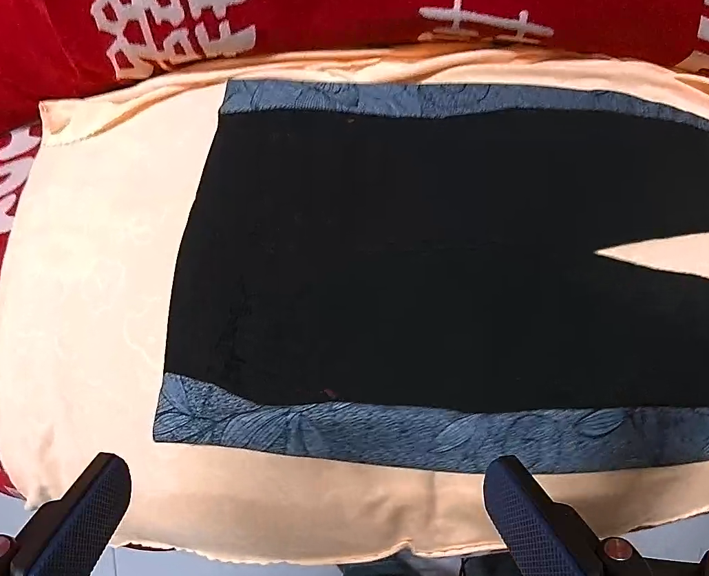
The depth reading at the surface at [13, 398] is 32.5 cm.
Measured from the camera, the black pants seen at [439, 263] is 33.2 cm away.
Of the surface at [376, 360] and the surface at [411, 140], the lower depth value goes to the surface at [376, 360].
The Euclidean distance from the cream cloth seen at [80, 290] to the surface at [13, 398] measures 14.3 cm.
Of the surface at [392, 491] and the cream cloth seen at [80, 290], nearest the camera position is the surface at [392, 491].
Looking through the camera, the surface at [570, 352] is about 30.2 cm away.
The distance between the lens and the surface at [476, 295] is 32.1 cm.
